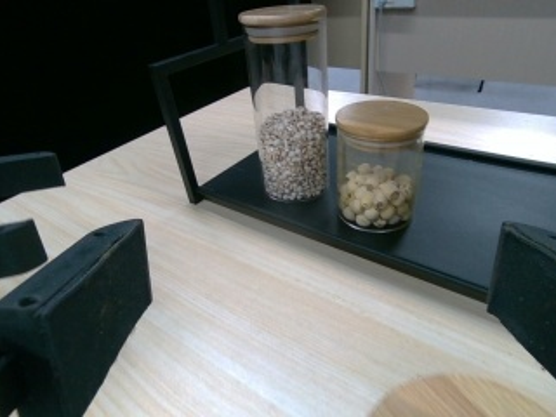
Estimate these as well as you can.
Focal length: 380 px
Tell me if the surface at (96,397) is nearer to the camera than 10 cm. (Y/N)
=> N
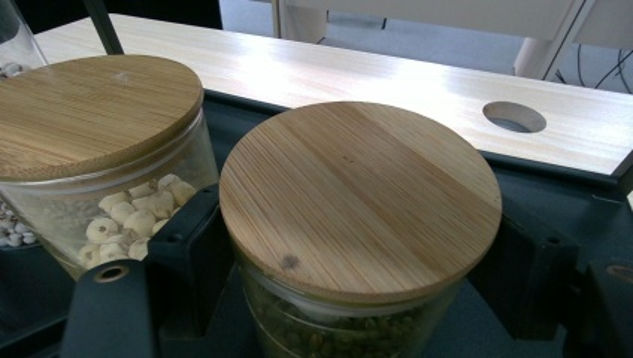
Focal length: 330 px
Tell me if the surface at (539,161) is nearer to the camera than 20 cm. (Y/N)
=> N
